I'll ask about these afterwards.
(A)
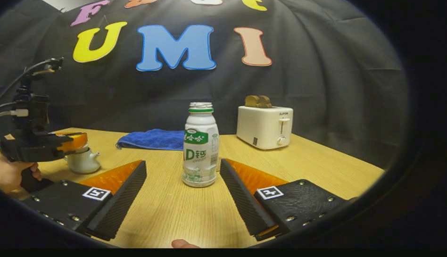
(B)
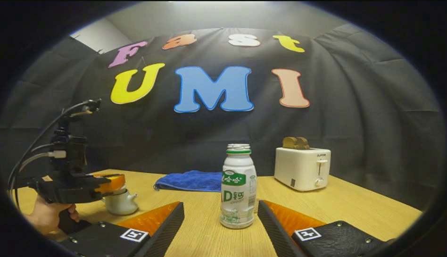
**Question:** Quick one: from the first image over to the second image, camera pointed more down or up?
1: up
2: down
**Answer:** 1: up

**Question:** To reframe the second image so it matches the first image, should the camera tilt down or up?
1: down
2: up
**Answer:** 1: down

